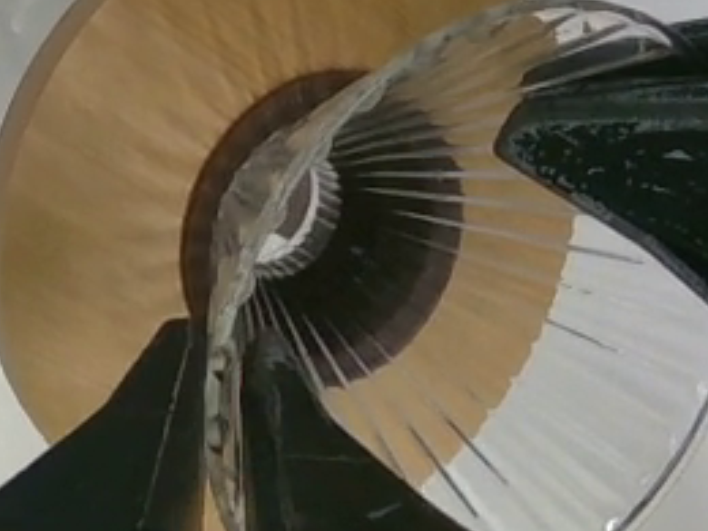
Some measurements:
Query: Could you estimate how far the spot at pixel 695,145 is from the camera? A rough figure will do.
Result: 154 millimetres
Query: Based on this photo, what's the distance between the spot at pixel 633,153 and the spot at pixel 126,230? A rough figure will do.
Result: 77 millimetres
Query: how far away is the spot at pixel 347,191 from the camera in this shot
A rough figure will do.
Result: 198 millimetres
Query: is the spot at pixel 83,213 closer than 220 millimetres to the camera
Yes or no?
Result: Yes
